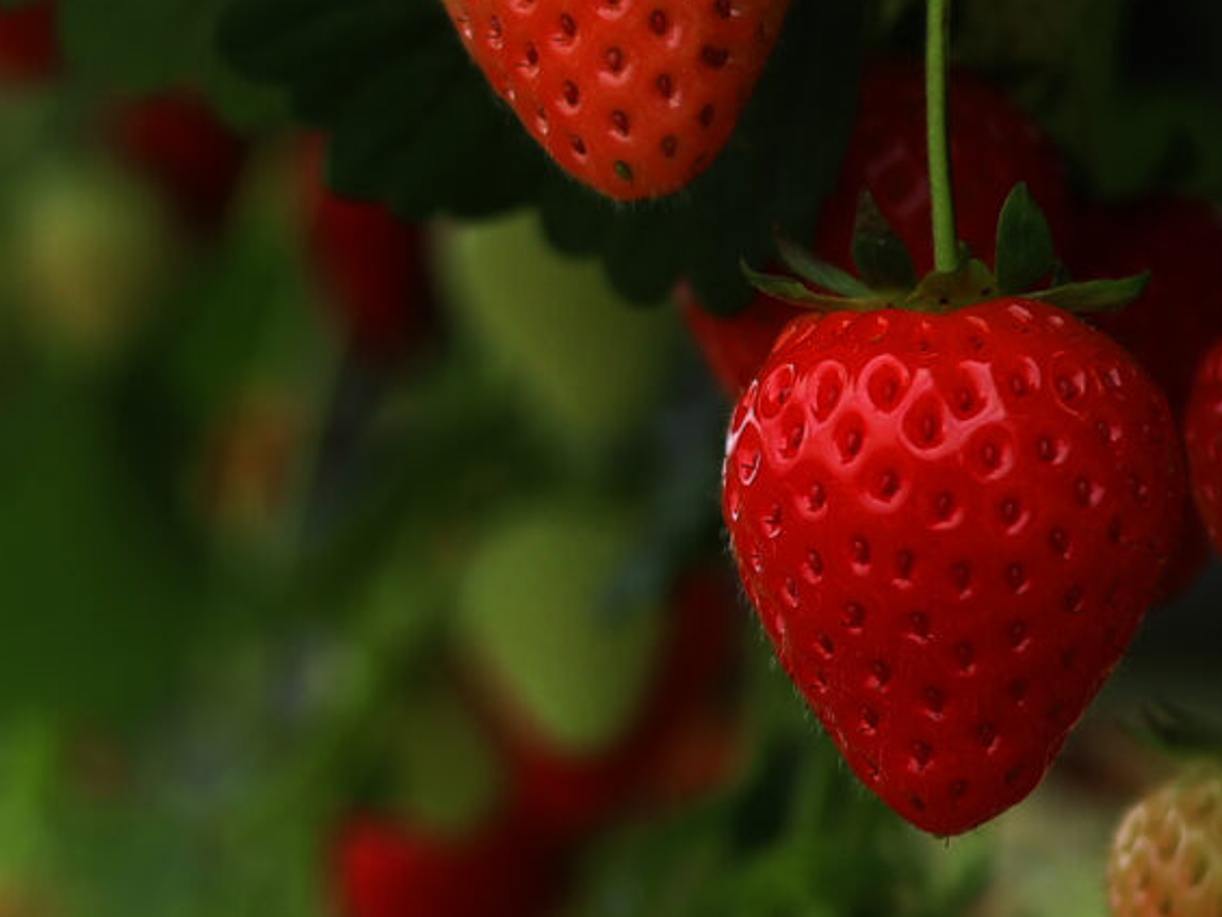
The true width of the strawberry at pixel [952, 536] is 4 cm.
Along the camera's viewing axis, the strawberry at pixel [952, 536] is 27 cm out.
